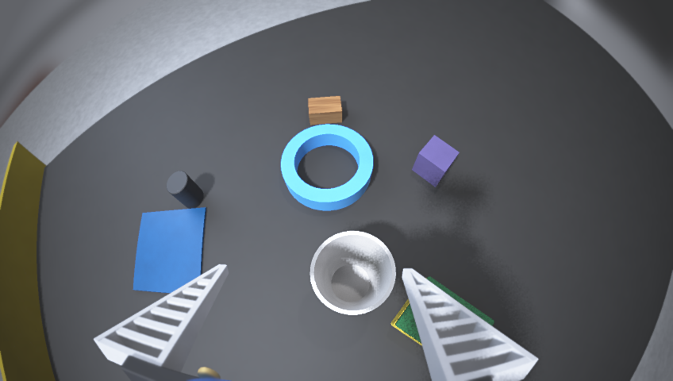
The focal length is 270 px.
is the camera less than 200 mm away from the block located at (324, 110)
A) Yes B) No
B
I'm checking: the cylinder located at (185, 190) further than 700 mm from the camera?
A) No B) Yes
A
Distance, the block located at (324, 110) to the cube located at (434, 160)?
A) 77 mm B) 54 mm C) 109 mm D) 155 mm
D
Tell me the distance from the camera to the cup located at (352, 272).
A) 266 mm B) 398 mm
A
Tell me the distance from the camera to the tile located at (169, 249).
A) 603 mm B) 128 mm C) 278 mm
C
Work out whether the cube located at (434, 160) or the surface at (274, 23) is the more distant one.
A) the surface at (274, 23) B) the cube located at (434, 160)
A
Give me the depth of the surface at (276, 303).
A) 256 mm B) 123 mm
A
